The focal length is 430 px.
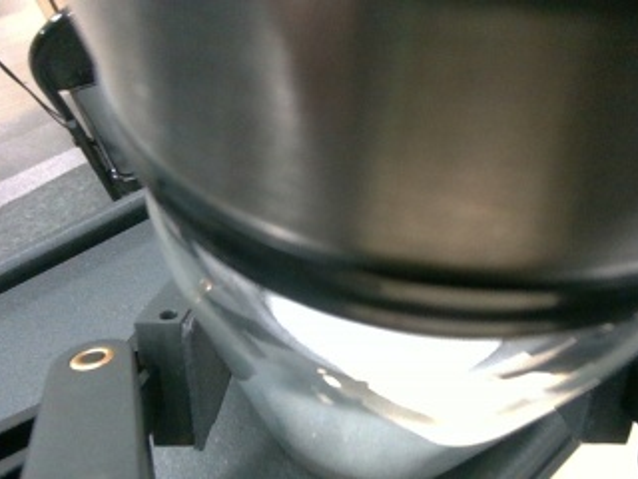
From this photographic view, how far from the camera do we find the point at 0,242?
1.28m

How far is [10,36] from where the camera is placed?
1.64 m

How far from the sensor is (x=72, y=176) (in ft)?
4.67

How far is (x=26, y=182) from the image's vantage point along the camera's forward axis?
1.42 m
